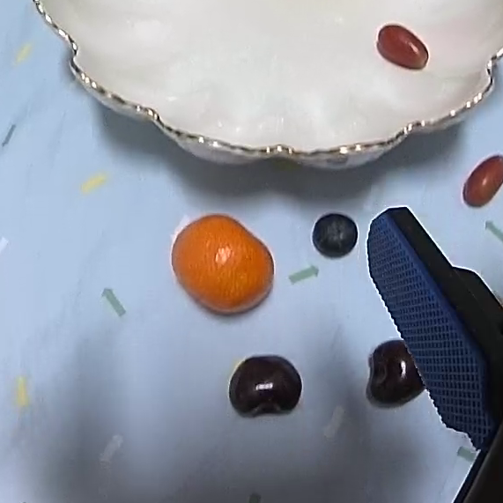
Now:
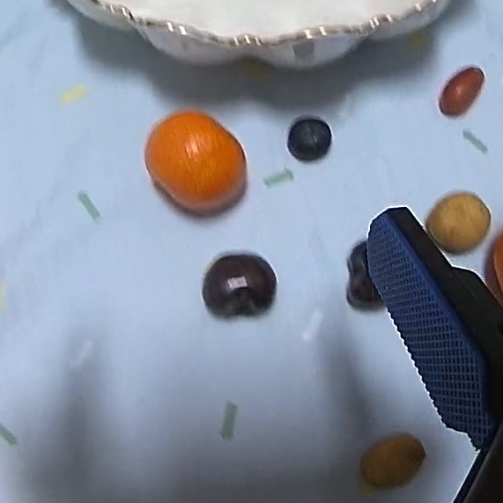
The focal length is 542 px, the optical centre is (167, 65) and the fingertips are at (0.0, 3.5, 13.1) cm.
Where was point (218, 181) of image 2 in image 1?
[246, 290]
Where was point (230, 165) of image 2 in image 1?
[258, 273]
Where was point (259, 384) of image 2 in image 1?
[281, 474]
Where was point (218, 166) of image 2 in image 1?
[247, 277]
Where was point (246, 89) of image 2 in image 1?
[272, 182]
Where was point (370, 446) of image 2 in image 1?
out of view
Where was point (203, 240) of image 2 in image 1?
[229, 338]
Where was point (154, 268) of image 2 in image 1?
[181, 365]
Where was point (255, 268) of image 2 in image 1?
[281, 372]
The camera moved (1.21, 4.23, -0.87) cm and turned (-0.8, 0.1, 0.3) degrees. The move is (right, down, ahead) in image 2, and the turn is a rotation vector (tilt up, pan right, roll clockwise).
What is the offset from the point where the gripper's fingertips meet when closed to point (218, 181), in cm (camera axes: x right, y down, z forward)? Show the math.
Match in image 1: (246, 290)
Lens distortion: too large to triangulate
Depth ≈ 21.7 cm
Right of the camera = (x − centre x) × depth ÷ focal length = (218 − 167) × 21.7 ÷ 542 = 2.0 cm
Down from the camera = (y − centre y) × depth ÷ focal length = (181 − 65) × 21.7 ÷ 542 = 4.6 cm
From the fingertips = (right, down, depth) − fingertips = (2.0, 4.6, 21.7) − (0.0, 3.5, 13.1) = (2.0, 1.1, 8.6) cm
Would the fingertips close on that exact spot? no
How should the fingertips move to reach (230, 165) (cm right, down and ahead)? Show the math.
Match in image 1: (258, 273)
Lens distortion: too large to triangulate
Depth ≈ 21.9 cm
Right of the camera = (x − centre x) × depth ÷ focal length = (230 − 167) × 21.9 ÷ 542 = 2.5 cm
Down from the camera = (y − centre y) × depth ÷ focal length = (165 − 65) × 21.9 ÷ 542 = 4.0 cm
From the fingertips = (right, down, depth) − fingertips = (2.5, 4.0, 21.9) − (0.0, 3.5, 13.1) = (2.5, 0.5, 8.8) cm
Would the fingertips close on that exact spot? no
